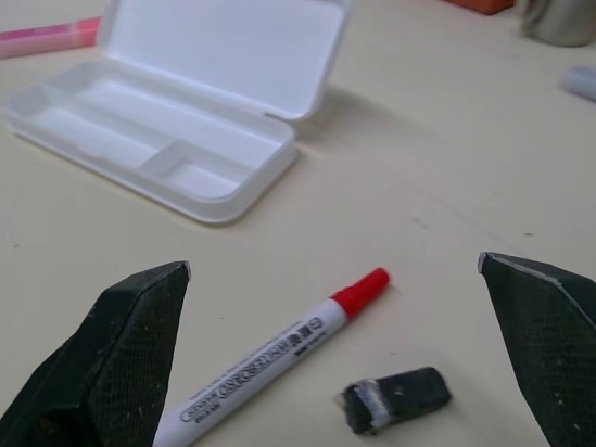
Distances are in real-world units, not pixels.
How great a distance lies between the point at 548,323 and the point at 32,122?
299 millimetres

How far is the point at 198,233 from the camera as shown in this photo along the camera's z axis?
8.89 inches

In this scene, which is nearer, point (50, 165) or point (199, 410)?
point (199, 410)

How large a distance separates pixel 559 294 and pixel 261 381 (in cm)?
11.7

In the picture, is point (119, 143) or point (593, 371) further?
point (119, 143)

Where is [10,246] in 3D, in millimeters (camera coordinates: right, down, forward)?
(-147, 12, 212)

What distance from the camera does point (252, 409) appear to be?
16.5 cm

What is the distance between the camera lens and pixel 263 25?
0.906 ft

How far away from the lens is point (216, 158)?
0.265 meters

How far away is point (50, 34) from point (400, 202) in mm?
333

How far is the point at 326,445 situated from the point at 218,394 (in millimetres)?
46

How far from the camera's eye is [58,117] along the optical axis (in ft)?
0.963

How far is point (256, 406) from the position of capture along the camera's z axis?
0.166 meters

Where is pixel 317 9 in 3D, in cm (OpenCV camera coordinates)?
(1.2, -13.2, 26.1)

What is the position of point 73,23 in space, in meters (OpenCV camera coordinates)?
(-0.201, -0.180, 0.374)

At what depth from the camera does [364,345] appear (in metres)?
0.187

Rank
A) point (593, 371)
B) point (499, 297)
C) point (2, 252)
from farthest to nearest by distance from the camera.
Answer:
point (2, 252)
point (499, 297)
point (593, 371)

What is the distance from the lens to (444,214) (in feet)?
0.818

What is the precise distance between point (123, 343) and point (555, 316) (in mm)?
72

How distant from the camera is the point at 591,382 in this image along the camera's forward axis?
0.065m

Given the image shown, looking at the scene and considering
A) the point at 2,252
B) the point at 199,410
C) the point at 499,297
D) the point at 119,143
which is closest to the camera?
the point at 499,297

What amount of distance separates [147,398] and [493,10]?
0.513 m
